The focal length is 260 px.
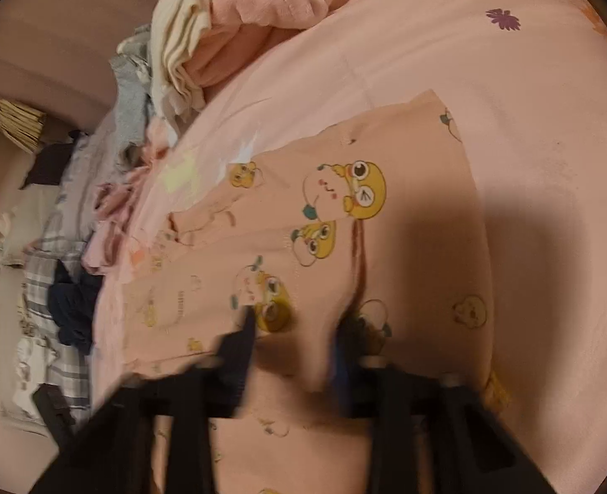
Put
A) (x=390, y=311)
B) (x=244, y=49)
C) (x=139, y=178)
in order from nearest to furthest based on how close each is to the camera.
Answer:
(x=390, y=311) → (x=244, y=49) → (x=139, y=178)

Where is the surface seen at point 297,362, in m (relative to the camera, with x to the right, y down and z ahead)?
(-0.003, 0.057, 0.117)

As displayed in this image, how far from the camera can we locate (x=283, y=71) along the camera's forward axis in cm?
18.6

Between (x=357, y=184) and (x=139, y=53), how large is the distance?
0.454m

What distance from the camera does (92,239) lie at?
1.347 ft

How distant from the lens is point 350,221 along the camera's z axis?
12.1 cm

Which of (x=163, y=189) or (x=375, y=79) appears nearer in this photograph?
(x=375, y=79)

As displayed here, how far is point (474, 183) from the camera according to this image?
0.088 meters

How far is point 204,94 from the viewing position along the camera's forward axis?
0.276m

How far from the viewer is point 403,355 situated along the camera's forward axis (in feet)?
0.292

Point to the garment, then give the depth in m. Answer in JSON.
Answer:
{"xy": [333, 193], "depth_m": 0.131}

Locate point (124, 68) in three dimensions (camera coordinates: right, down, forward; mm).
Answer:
(-351, -359, 322)

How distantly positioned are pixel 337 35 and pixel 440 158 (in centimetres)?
14.9

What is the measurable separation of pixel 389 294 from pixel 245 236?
0.103 m

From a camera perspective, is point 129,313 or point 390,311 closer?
point 390,311

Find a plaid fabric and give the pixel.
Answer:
(40, 271)

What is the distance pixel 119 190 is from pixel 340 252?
0.494 meters

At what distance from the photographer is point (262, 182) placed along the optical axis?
168 mm

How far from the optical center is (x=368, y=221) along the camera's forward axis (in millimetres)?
115
